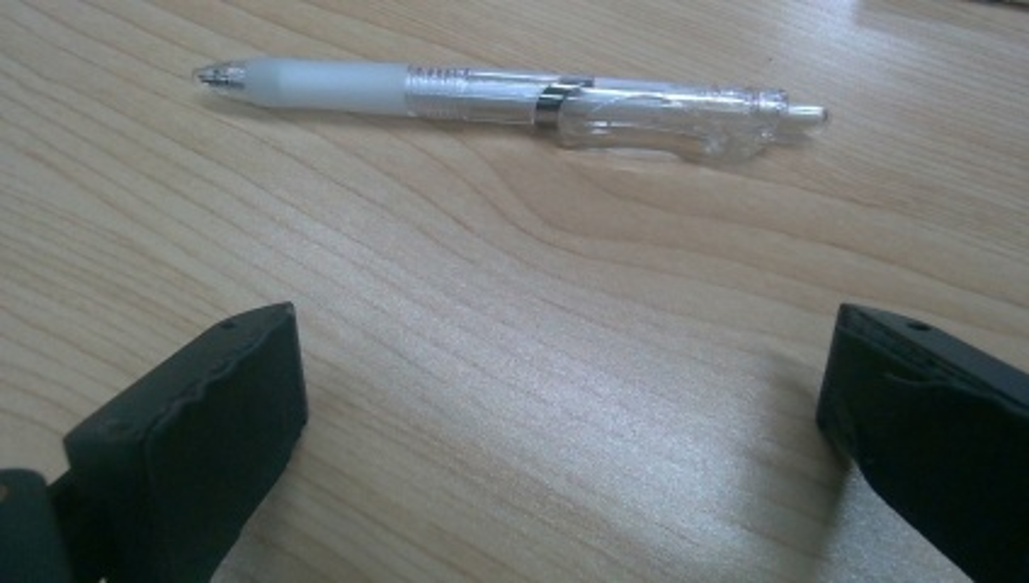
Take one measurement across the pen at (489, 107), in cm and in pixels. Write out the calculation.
Actual span ≈ 14.6 cm
Edges: (204, 87), (811, 131)
Span in pixels = √((811 − 204)² + (131 − 87)²) = 609 px
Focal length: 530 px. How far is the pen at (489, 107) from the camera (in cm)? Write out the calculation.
Depth = focal length × actual span / span in pixels = 530 × 14.6 / 609 = 12.7 cm
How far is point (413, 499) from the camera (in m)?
0.091
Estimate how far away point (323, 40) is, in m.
0.143
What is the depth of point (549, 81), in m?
0.122
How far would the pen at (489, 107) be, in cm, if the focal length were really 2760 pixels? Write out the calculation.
Depth = focal length × actual span / span in pixels = 2760 × 14.6 / 609 = 66.2 cm
